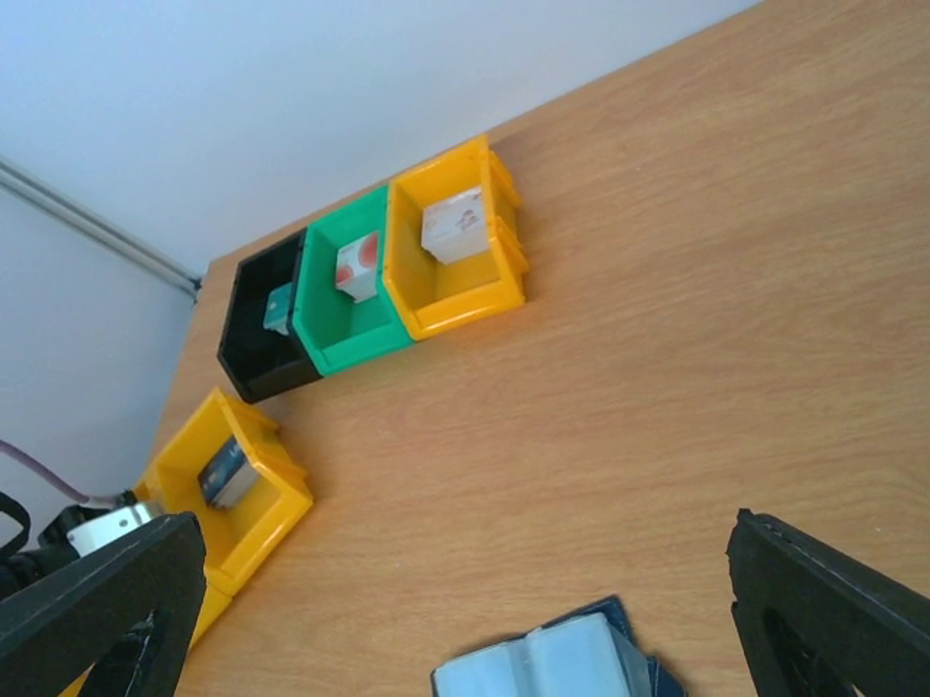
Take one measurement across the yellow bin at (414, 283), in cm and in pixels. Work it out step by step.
Actual span ≈ 13.6 cm
Edge pixels: (385, 260), (515, 216)
Apparent span = √((515 − 385)² + (260 − 216)²) = 137 px
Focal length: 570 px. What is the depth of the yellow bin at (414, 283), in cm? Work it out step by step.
Distance = focal length × actual span / apparent span = 570 × 13.6 / 137 = 56.6 cm
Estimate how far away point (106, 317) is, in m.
0.854
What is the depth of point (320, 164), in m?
0.760
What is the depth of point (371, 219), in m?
0.648
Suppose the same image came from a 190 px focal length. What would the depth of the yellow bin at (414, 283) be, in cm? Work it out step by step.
Distance = focal length × actual span / apparent span = 190 × 13.6 / 137 = 18.9 cm
